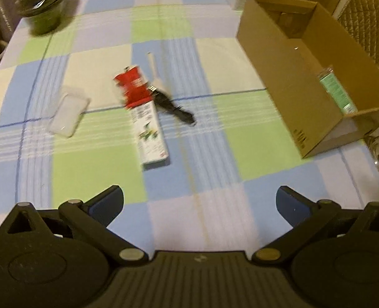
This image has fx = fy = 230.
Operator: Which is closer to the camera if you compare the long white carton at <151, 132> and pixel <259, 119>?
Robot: the long white carton at <151, 132>
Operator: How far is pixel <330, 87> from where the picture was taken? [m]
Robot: 0.372 m
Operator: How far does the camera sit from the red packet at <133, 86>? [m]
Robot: 0.357 m
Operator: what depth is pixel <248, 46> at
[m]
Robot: 0.466 m
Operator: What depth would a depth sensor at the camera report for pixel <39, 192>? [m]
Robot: 0.308 m
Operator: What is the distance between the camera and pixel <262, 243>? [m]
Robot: 0.308 m
